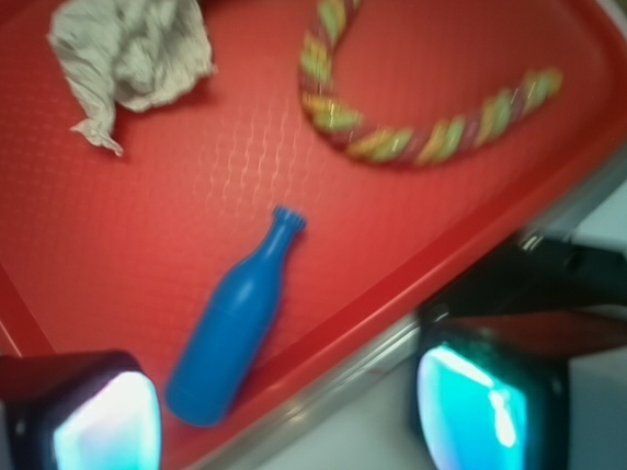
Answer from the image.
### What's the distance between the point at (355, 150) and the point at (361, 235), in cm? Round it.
around 5 centimeters

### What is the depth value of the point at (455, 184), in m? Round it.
around 0.21 meters

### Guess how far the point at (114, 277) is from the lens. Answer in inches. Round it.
around 8 inches

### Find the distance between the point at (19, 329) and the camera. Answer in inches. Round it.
around 7 inches

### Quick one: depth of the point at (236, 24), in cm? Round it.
around 21 centimeters

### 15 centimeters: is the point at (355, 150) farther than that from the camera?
yes

